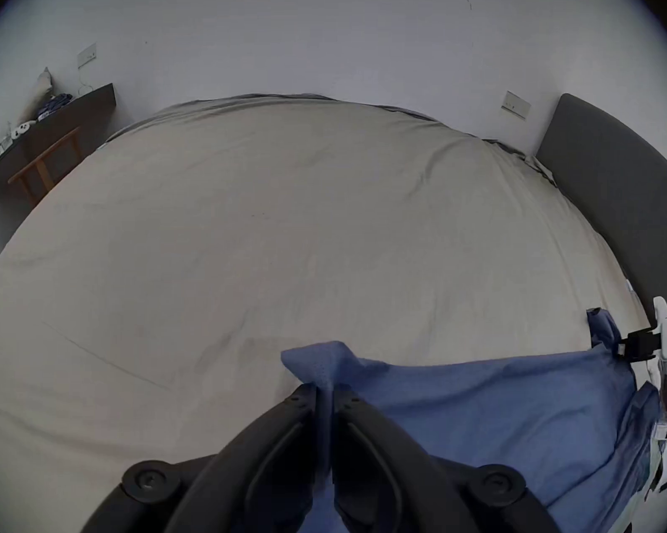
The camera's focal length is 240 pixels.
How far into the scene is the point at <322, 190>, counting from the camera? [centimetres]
35.2 cm.
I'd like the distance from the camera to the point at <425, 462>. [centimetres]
4.8 cm.
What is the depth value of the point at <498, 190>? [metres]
0.497 m.
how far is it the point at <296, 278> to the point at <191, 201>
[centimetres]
21.7 cm.
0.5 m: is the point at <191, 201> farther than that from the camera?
No.
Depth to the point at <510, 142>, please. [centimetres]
93.5 cm.
